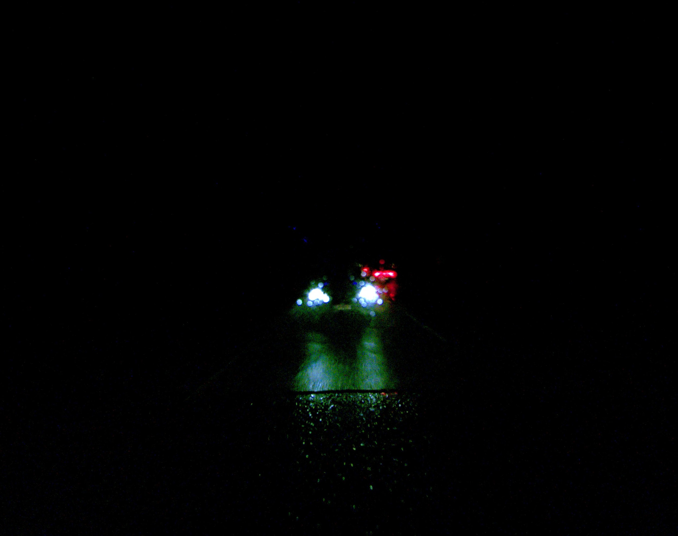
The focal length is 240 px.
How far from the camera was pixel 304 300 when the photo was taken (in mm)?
11617

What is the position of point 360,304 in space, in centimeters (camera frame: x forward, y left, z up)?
(639, -53, -90)

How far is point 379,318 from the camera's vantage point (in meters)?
7.62

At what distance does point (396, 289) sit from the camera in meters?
16.5

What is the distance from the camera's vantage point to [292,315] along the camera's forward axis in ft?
27.9

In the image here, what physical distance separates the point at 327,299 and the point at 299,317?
2191 millimetres

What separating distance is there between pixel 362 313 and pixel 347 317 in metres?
0.42

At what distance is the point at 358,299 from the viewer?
21.1ft

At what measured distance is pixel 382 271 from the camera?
2021cm

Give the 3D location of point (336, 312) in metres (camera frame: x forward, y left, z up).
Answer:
(6.33, 0.10, -1.10)

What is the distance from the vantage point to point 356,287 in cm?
717

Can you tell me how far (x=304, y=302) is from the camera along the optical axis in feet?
36.6

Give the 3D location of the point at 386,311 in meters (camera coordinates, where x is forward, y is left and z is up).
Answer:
(8.94, -1.75, -1.52)

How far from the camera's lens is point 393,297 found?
41.4ft
